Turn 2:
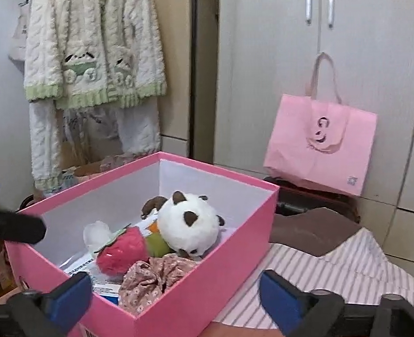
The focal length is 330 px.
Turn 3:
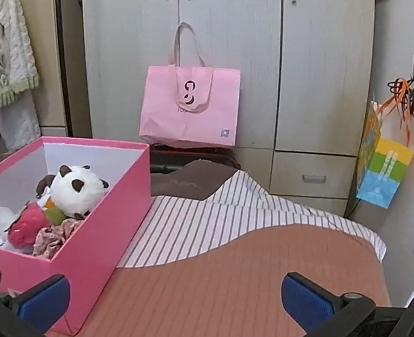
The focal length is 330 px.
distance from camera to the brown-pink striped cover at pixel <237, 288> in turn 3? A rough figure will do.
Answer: The camera is 38cm from the brown-pink striped cover at pixel <237, 288> in turn 3.
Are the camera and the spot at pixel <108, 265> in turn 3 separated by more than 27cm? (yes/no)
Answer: Yes.
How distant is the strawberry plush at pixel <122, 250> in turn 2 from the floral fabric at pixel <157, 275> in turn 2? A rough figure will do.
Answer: I'd say 5cm.
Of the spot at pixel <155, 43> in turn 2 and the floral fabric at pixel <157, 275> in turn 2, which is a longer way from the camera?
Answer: It's the spot at pixel <155, 43> in turn 2.
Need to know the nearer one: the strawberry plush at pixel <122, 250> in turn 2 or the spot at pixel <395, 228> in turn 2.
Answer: The strawberry plush at pixel <122, 250> in turn 2, I think.
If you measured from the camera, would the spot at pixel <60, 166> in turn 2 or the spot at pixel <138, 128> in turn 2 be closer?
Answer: Going with the spot at pixel <60, 166> in turn 2.
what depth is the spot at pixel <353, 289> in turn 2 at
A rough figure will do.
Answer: That's 40cm.
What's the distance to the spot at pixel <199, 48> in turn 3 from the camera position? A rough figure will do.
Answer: That's 108cm.
